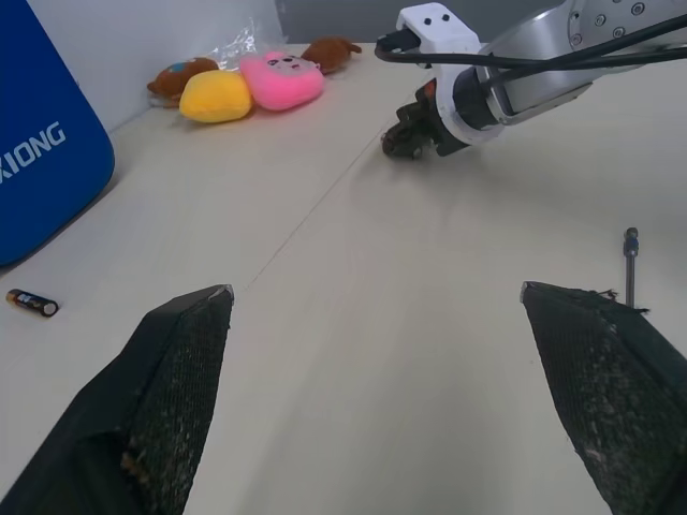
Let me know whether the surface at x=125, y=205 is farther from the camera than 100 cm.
No.
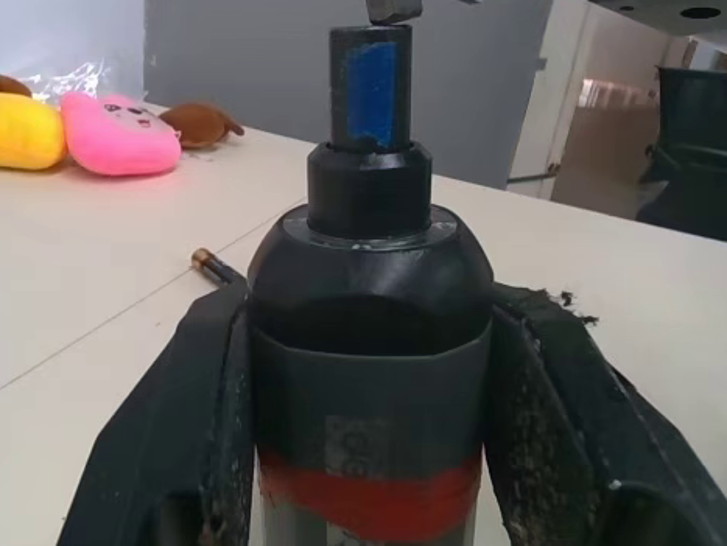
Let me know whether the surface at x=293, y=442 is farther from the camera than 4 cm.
Yes.
